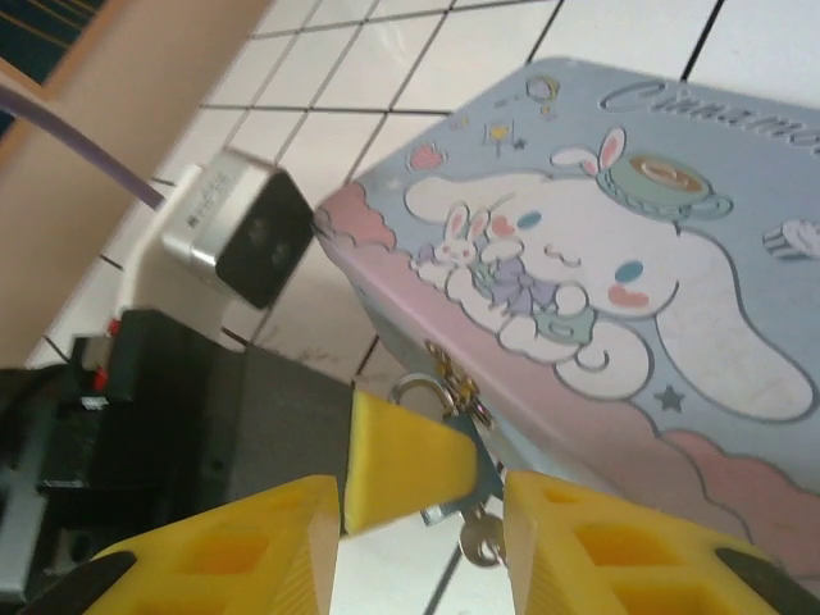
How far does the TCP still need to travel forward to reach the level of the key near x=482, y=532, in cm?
2.9 cm along the approach axis.

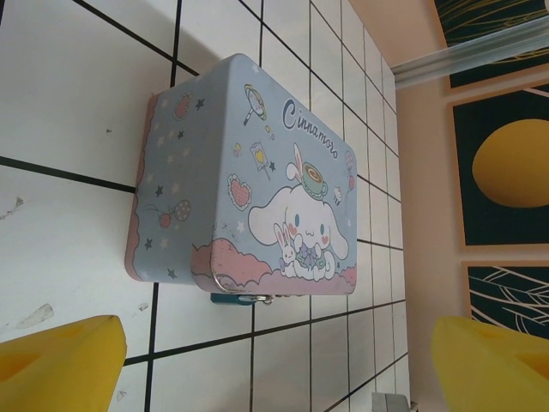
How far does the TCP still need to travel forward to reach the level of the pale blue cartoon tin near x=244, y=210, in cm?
8.8 cm along the approach axis.

